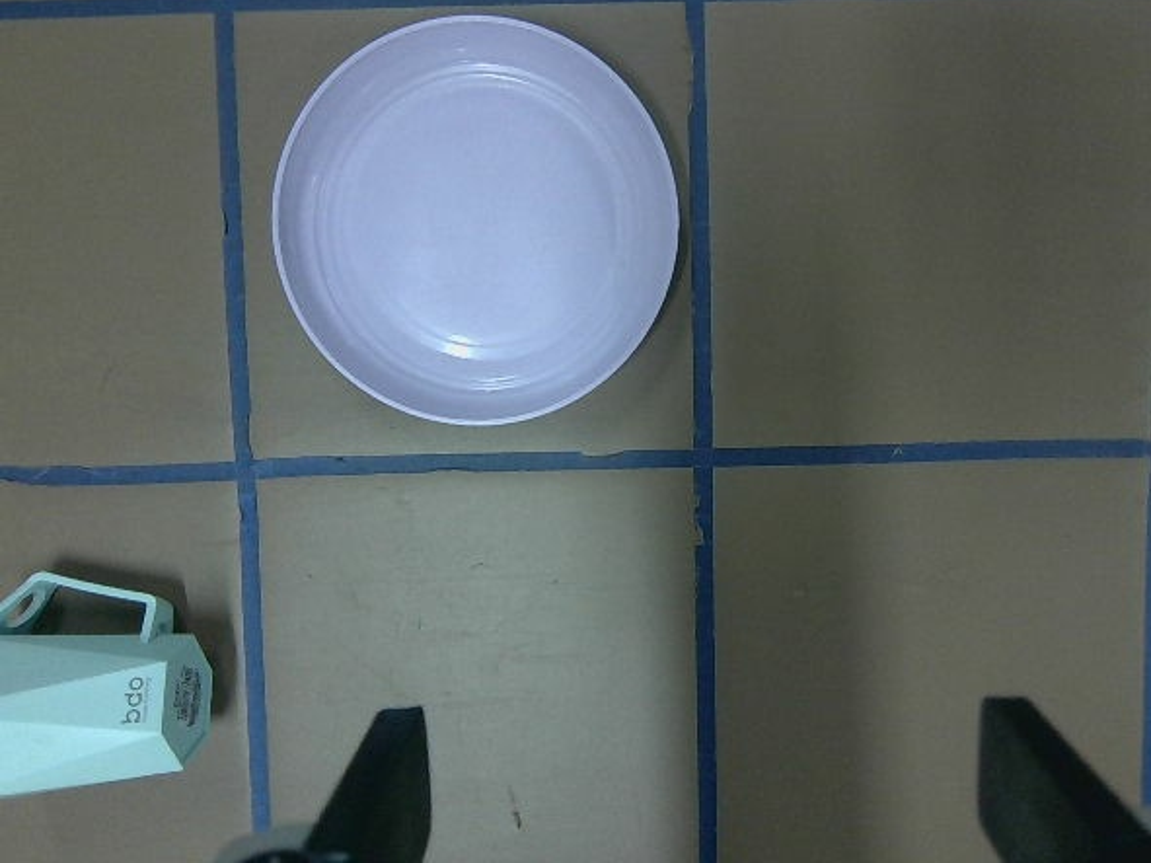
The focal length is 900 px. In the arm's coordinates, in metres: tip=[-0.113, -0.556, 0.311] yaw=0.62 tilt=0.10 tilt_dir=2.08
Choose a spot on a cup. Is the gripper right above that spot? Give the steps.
Cup: at (88, 717)
Where the gripper would land: (651, 498)
Offset right in the picture ≈ -0.266 m
Offset up in the picture ≈ -0.089 m
Picture right, in the arm's axes = (cos(yaw), sin(yaw)) = (cos(0.62), sin(0.62)) = (0.814, 0.581)
Picture up, in the arm's axes = (-sin(yaw), cos(yaw)) = (-0.581, 0.814)
Move = offset right * picture right + offset up * picture up = -0.266 * (0.814, 0.581) + (-0.089) * (-0.581, 0.814) = (-0.165, -0.227) m
New position = tip + move = (-0.113, -0.556) + (-0.165, -0.227) = (-0.278, -0.783) m
Length of the move = sqrt((-0.165)^2 + (-0.227)^2) = 0.281 m
Lined up (within 0.02 m)? 0.281 >= 0.02, so no
